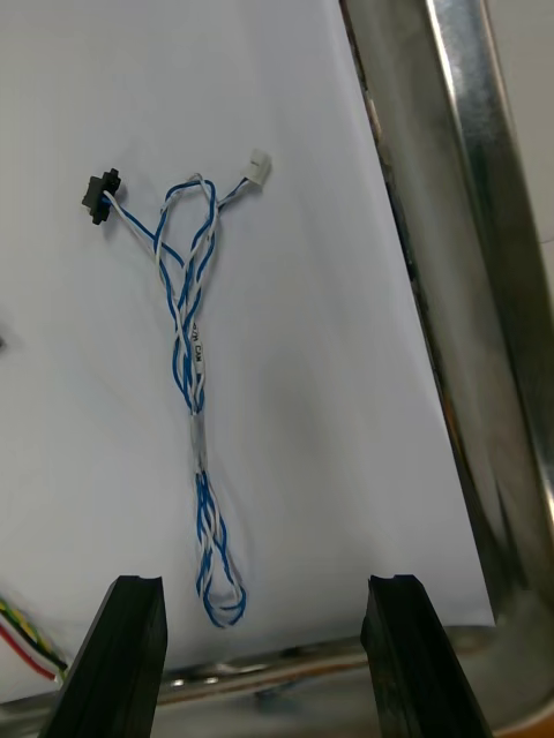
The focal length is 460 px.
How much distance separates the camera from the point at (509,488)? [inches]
4.8 inches

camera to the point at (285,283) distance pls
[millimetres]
131 millimetres

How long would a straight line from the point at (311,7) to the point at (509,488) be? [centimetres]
13.7 centimetres

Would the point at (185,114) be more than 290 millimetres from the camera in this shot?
No

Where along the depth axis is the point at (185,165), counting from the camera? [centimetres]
12.7 centimetres

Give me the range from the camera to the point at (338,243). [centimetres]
12.7 centimetres

